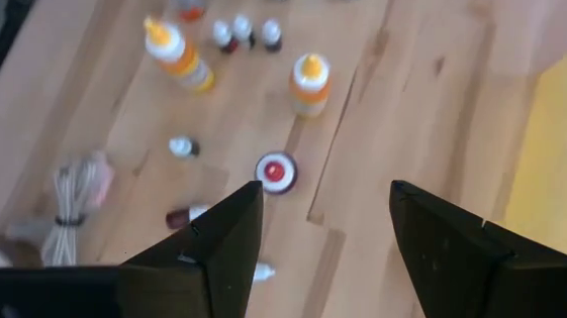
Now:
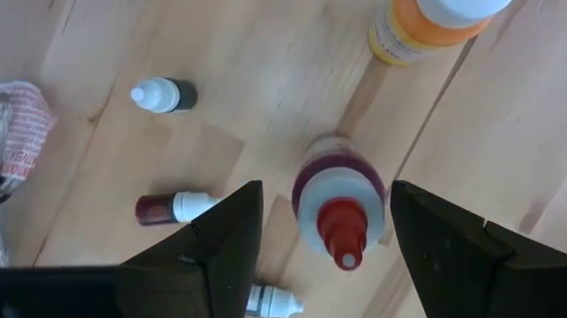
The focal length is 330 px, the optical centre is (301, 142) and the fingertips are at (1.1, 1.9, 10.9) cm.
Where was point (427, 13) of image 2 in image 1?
[302, 88]
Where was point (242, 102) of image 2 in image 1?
[226, 150]
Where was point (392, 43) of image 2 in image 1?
[301, 107]
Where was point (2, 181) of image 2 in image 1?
[84, 209]
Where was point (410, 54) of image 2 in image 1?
[309, 109]
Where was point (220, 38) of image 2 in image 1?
[211, 116]
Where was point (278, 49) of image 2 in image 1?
[244, 120]
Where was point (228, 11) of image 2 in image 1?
[215, 102]
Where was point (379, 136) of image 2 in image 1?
[307, 159]
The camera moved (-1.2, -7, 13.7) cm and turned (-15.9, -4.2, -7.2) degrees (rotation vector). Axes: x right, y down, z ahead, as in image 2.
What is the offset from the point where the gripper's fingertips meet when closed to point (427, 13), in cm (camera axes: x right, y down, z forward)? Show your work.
Match in image 1: (302, 88)
Lens distortion: small
Corrected for the turn = (302, 88) rotated by (15.9, 4.2, 7.2) degrees = (341, -11)
Disparity in x = 341 - 427 = -86 px
Pixels from centre = 341 - 301 = 40 px
Depth = (focal length × move right - pixels from centre × move ahead) / disparity = (330 × (-1.2) - 40 × 13.7) / (-86) = (-396 - 548) / (-86) = -944 / (-86) = 11.0 cm
Right of the camera = (x - centre x) × depth / focal length = (427 - 301) × 11.0 / 330 = 4.2 cm
Down from the camera = (y - centre y) × depth / focal length = (13 - 142) × 11.0 / 330 = -4.3 cm
Offset = (right, down, depth) - fingertips = (4.2, -4.3, 11.0) - (1.1, 1.9, 10.9) = (3.1, -6.2, 0.1) cm
Between the fingers? no
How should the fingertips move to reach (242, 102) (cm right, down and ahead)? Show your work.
Match in image 1: (226, 150)
Lens distortion: small
Corrected for the turn = (226, 150) rotated by (15.9, 4.2, 7.2) degrees = (254, 49)
Disparity in y = 49 - 102 = -53 px
Pixels from centre = 49 - 142 = -93 px
Depth = (focal length × move down - pixels from centre × move ahead) / disparity = (330 × (-7) - (-93) × 13.7) / (-53) = (-2310 - (-1274.1)) / (-53) = -1035.9 / (-53) = 19.5 cm
Right of the camera = (x - centre x) × depth / focal length = (242 - 301) × 19.5 / 330 = -3.5 cm
Down from the camera = (y - centre y) × depth / focal length = (102 - 142) × 19.5 / 330 = -2.4 cm
Offset = (right, down, depth) - fingertips = (-3.5, -2.4, 19.5) - (1.1, 1.9, 10.9) = (-4.6, -4.3, 8.6) cm
Between the fingers? no
